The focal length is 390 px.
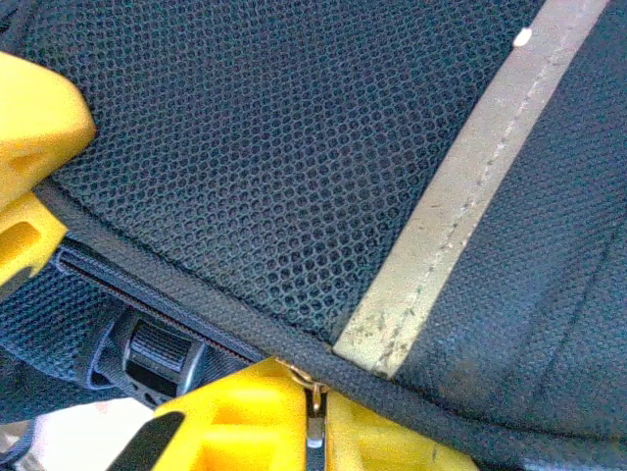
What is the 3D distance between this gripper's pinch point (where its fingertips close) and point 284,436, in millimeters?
36

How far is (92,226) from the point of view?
0.077 meters

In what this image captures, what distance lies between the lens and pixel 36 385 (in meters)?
0.217

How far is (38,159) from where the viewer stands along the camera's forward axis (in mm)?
70

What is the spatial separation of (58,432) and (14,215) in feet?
0.687

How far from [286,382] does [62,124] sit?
0.216 ft

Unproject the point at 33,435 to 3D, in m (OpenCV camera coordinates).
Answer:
(-0.162, 0.116, 0.223)

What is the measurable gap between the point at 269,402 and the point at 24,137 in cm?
6.3

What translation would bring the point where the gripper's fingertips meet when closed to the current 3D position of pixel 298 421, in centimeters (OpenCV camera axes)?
(-0.4, -0.3, -3.1)

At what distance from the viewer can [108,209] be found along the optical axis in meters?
0.077

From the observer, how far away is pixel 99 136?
0.083 m

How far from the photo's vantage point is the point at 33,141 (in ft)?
0.218

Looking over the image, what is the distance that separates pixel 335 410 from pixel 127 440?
0.199m

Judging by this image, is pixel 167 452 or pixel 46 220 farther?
pixel 46 220

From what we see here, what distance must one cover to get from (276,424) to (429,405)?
0.086ft

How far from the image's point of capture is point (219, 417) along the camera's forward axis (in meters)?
0.067

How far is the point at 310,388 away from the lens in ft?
0.234

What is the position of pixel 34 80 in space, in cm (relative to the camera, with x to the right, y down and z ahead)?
(-5.3, -2.9, 7.2)

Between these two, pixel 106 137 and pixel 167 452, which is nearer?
pixel 167 452

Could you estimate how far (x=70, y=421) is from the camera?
0.220m

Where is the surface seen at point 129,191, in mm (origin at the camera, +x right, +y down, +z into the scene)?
(-38, -9, 80)

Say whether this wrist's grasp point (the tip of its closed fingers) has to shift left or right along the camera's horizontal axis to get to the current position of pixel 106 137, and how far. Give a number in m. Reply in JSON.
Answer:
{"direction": "left", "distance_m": 0.046}
